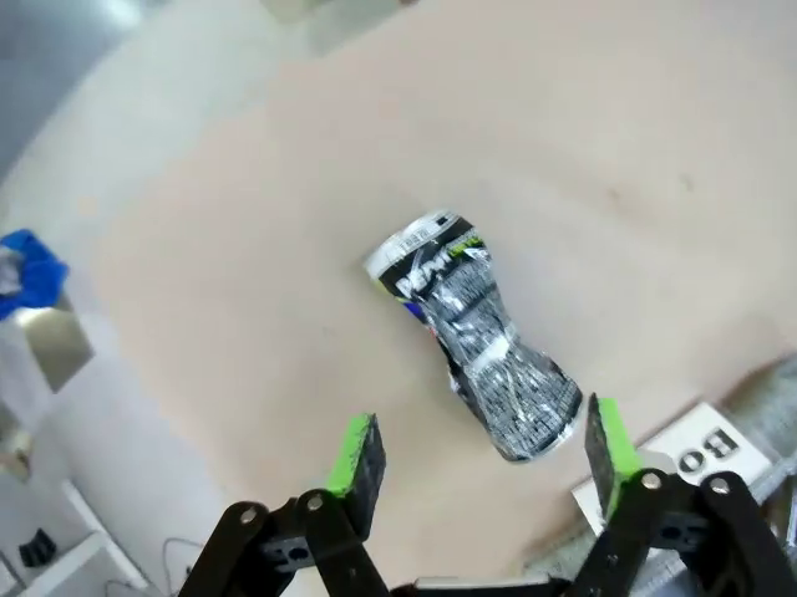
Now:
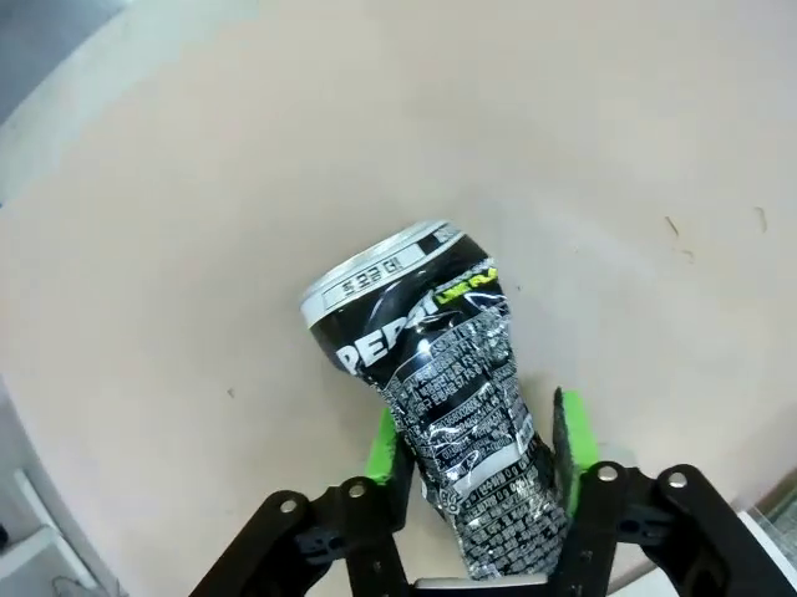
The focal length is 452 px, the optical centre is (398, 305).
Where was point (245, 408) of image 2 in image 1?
[331, 338]
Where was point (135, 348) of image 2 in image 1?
[246, 306]
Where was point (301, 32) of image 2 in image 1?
[347, 81]
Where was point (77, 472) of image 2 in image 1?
[193, 410]
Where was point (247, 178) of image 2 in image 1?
[322, 183]
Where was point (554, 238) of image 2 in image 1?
[528, 207]
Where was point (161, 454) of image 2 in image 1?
[267, 382]
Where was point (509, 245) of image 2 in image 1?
[499, 214]
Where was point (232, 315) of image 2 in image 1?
[319, 275]
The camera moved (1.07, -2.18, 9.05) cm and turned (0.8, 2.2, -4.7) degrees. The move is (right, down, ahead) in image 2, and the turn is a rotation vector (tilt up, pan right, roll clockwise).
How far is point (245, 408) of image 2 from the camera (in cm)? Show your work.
Match in image 1: (331, 338)
Lens distortion: too large to triangulate
Estimated depth ≈ 17.2 cm
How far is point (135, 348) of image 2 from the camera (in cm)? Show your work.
Match in image 1: (246, 306)
Lens distortion: too large to triangulate
Estimated depth ≈ 17.1 cm
